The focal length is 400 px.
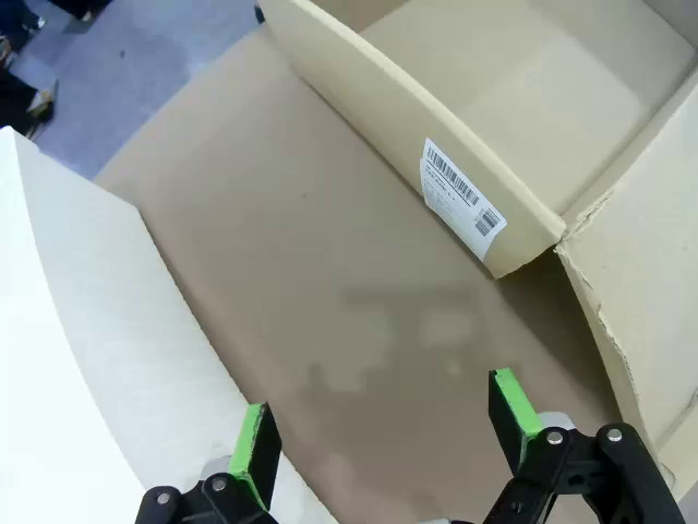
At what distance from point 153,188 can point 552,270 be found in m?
0.307

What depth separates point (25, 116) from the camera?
150.3 centimetres

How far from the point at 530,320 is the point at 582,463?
168mm

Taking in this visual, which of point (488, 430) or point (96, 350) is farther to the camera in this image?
point (488, 430)

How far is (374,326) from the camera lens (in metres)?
0.251

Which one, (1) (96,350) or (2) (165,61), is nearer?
(1) (96,350)

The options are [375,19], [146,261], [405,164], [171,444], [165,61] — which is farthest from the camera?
[165,61]

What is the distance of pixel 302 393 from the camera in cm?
25.3

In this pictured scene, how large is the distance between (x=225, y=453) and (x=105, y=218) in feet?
0.540

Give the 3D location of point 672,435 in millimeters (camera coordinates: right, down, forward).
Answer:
(237, 122, 201)

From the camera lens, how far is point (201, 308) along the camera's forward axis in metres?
0.272

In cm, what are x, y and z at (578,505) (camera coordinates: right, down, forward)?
(16.1, 16.6, 20.8)

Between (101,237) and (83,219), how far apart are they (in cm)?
1.7

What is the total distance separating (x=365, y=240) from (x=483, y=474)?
175mm

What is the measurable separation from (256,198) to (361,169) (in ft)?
0.254

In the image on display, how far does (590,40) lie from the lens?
0.811ft

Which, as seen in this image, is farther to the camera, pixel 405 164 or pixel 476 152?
pixel 405 164

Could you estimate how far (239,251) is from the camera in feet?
0.897

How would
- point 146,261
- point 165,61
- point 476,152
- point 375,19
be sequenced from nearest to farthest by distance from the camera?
point 476,152 < point 146,261 < point 375,19 < point 165,61

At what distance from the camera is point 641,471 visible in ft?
0.208

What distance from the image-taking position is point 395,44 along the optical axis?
10.73 inches

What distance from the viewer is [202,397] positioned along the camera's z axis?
206 mm

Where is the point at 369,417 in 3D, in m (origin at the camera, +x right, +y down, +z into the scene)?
(0.013, 0.097, 0.244)
